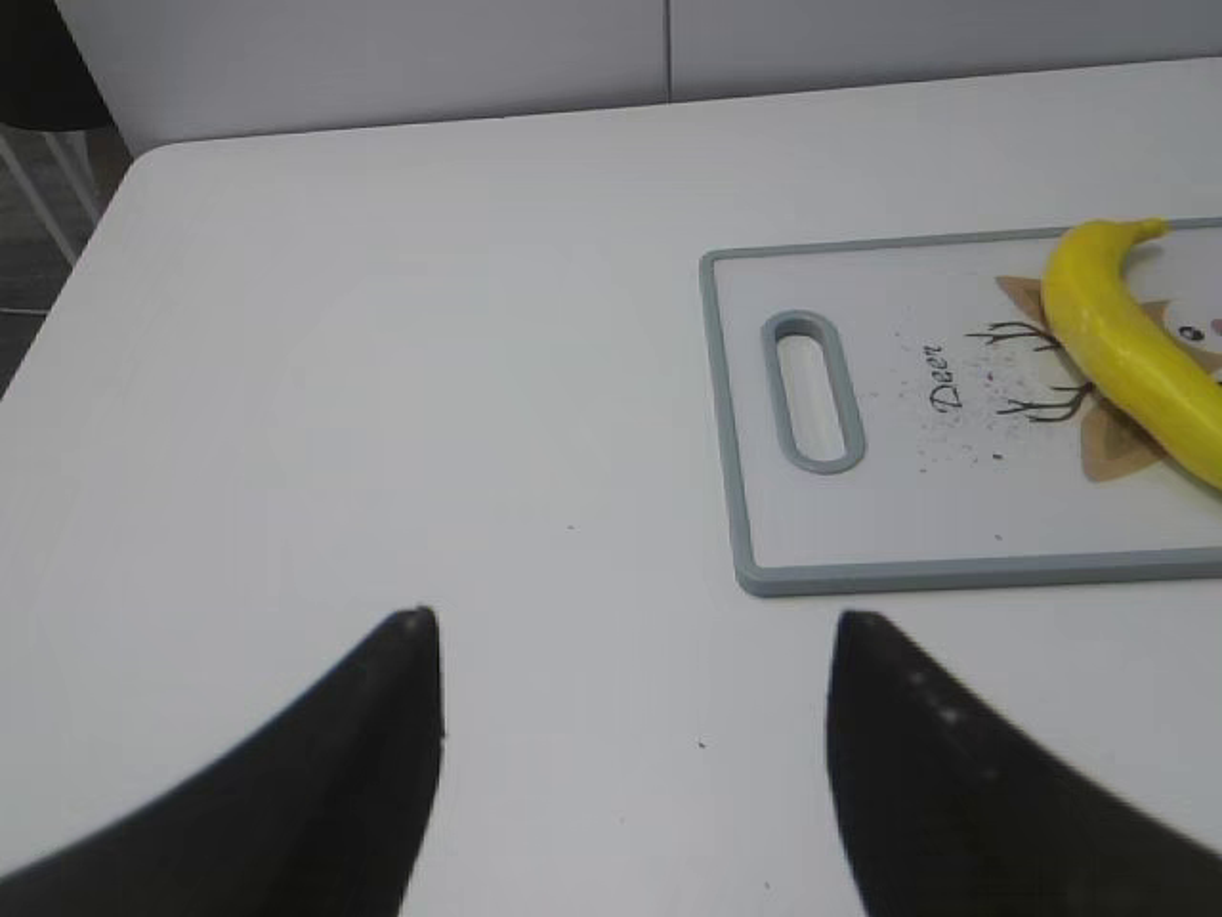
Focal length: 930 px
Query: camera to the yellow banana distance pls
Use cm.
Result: 45.0 cm
